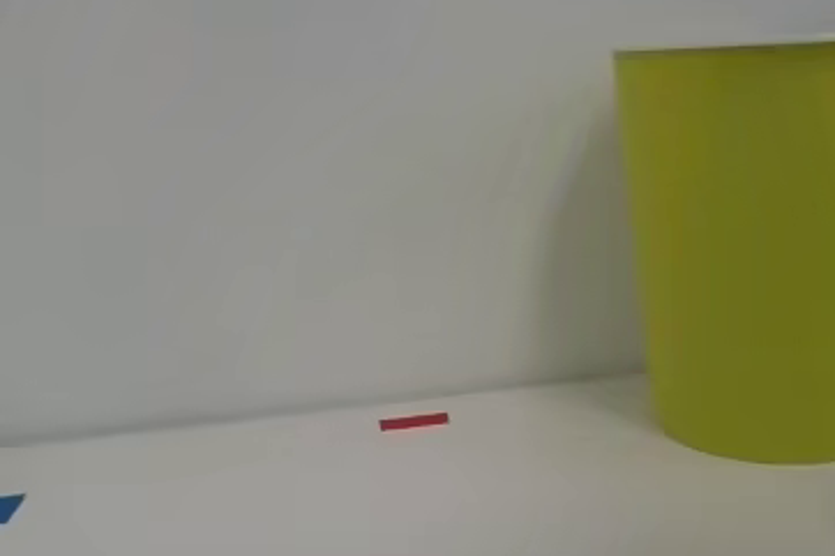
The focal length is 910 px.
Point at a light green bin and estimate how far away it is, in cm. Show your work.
Pixel: (785, 248)
Edge pixels: (795, 46), (811, 461)
Span in pixels = √((811 − 795)² + (461 − 46)²) = 415 px
Physical span ≈ 22.5 cm
Distance = focal length × physical span ÷ span in pixels = 910 × 22.5 ÷ 415 = 49.3 cm
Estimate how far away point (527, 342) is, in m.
0.649
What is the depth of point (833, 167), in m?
0.446
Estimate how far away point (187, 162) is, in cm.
56.3
